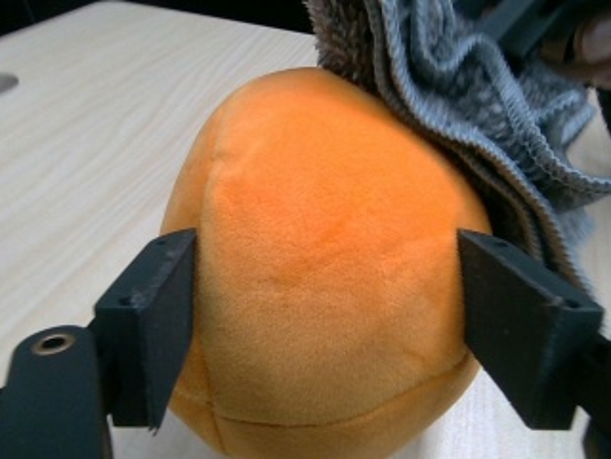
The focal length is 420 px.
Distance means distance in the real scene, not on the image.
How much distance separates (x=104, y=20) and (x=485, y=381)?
544mm

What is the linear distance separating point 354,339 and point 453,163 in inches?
2.72

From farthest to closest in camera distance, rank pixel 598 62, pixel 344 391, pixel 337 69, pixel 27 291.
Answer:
1. pixel 27 291
2. pixel 598 62
3. pixel 337 69
4. pixel 344 391

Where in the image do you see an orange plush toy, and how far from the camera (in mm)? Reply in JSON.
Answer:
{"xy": [312, 249], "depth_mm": 85}

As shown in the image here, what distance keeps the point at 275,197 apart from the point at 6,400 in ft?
0.18

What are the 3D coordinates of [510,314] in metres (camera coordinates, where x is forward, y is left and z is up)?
(0.078, -0.038, -0.016)

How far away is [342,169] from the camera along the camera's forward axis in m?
0.09

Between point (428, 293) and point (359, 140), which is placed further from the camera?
point (359, 140)

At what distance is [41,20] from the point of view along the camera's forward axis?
124.4 centimetres

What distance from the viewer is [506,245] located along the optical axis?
90 millimetres

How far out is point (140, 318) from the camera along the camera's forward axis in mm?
62

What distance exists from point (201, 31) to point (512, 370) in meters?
0.49

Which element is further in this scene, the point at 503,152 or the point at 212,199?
the point at 503,152

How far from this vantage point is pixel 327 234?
86mm

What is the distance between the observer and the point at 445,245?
0.307ft

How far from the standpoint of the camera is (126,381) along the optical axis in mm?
65

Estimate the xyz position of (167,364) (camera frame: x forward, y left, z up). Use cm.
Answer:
(7.2, 2.5, -2.4)

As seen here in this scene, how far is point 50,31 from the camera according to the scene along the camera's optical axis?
0.45 metres
